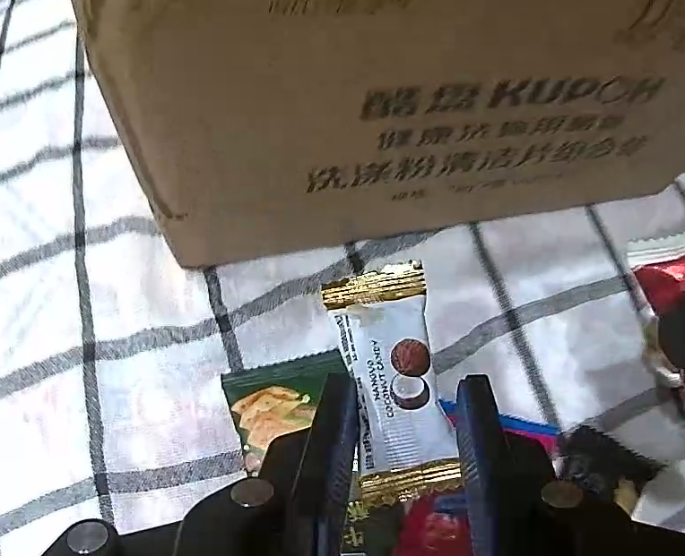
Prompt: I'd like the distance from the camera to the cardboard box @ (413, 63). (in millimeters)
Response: 130

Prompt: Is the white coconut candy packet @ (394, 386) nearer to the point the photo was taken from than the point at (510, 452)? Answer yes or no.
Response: no

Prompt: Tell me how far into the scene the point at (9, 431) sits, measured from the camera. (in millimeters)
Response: 188

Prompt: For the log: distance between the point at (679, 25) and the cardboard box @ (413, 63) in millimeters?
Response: 81

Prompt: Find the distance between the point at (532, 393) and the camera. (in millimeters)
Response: 203

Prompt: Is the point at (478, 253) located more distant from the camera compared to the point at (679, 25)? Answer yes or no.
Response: yes

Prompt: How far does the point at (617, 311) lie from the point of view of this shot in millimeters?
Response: 219

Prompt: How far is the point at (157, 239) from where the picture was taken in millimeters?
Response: 223

